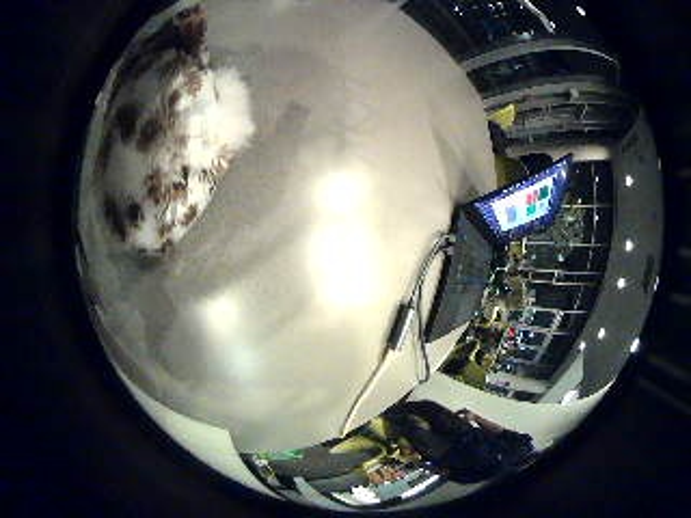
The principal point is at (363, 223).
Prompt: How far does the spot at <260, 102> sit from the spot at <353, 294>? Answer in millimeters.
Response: Approx. 191mm.

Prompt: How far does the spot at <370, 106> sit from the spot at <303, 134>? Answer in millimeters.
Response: Approx. 92mm.

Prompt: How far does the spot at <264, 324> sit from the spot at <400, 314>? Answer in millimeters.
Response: Approx. 164mm.

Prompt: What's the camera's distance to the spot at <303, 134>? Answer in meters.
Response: Approx. 0.121m.

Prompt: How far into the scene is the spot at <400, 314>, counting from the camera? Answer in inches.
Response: Approx. 7.7in.

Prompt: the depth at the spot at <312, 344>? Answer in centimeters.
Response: Approx. 12.2cm.

